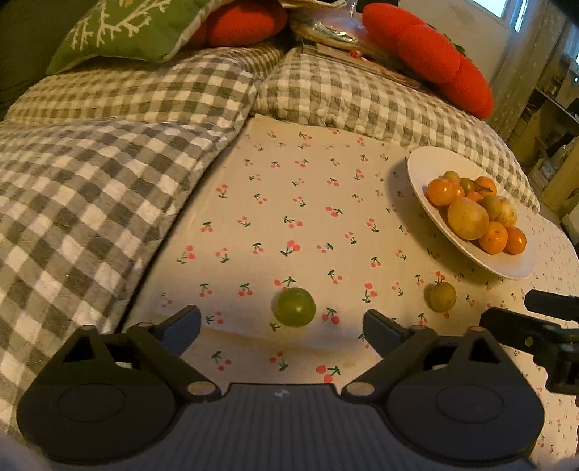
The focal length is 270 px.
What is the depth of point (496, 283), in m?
0.24
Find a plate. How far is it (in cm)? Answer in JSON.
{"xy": [507, 270], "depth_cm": 21.0}
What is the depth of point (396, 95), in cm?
34.7
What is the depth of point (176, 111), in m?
0.27
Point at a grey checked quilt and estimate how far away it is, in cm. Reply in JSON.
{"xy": [109, 174], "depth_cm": 17.7}
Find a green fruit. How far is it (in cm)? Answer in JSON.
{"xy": [294, 307], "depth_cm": 17.8}
